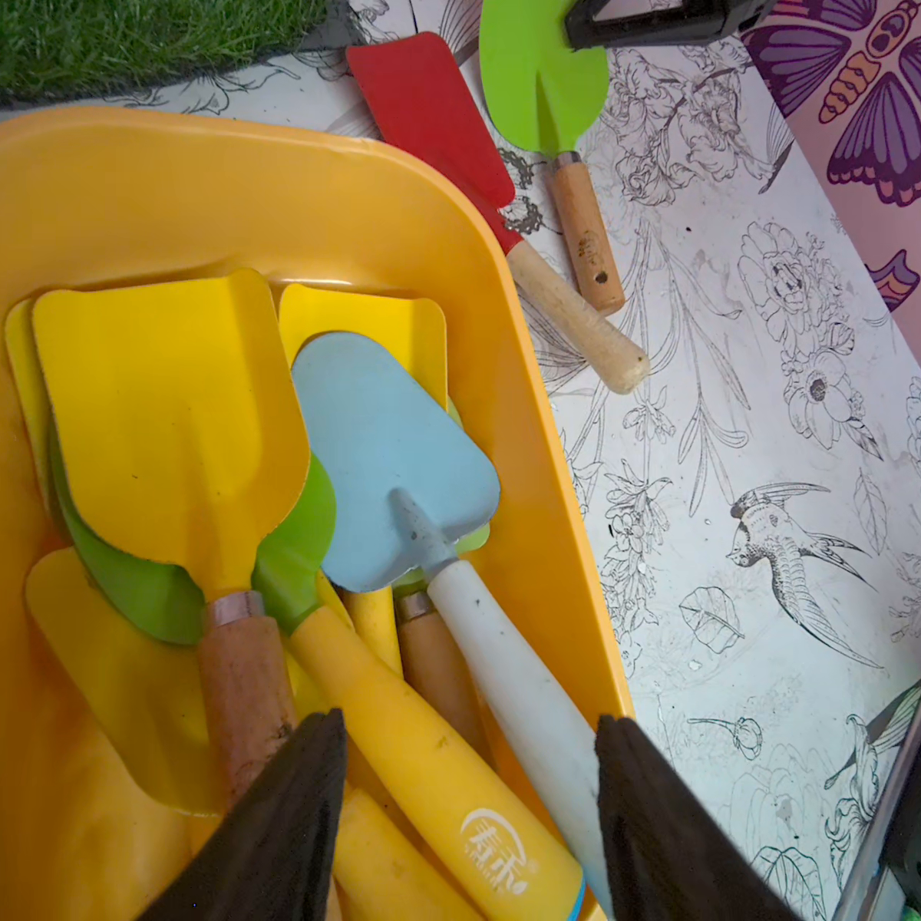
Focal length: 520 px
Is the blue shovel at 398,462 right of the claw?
No

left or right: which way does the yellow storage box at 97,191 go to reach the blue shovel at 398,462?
right

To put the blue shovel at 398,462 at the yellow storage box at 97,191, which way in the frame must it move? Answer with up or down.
up

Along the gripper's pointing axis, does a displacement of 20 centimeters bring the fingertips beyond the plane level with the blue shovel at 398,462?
Yes

